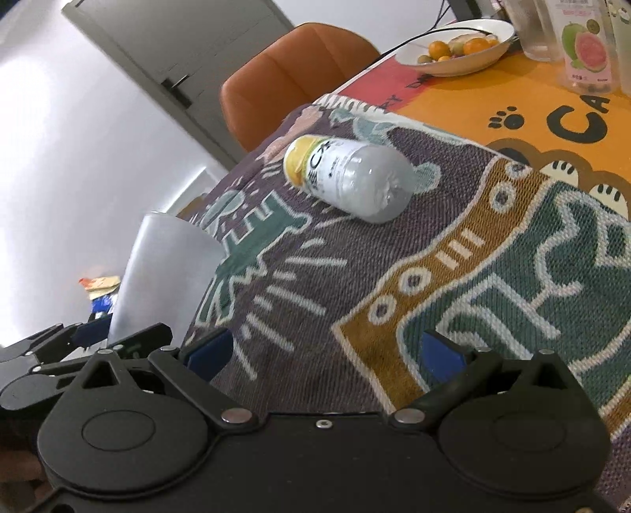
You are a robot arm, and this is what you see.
How far back is the surface at (221, 130) relative to the surface at (426, 52), as seen by the camera (m)? Answer in a sentence.
It's 1.127 m farther away.

The surface at (430, 238) is how far from the camera (m)? Tell me briefly.
Roughly 0.202 m.

Estimate the distance between the camera and the surface at (208, 171). [m] Answer in a sentence.
It's about 1.584 m away.

Which object, the surface at (489, 400) or the surface at (395, 398), has more distance to the camera? Answer in a sentence.
It would be the surface at (395, 398).

How far is the surface at (118, 51) from me, looking through this camera (m)? Answer in a sentence.
I'd estimate 0.994 m.

what's the real distance the surface at (489, 400) to the surface at (395, 398)
[m] Answer in a sentence.
It comes to 0.106 m.

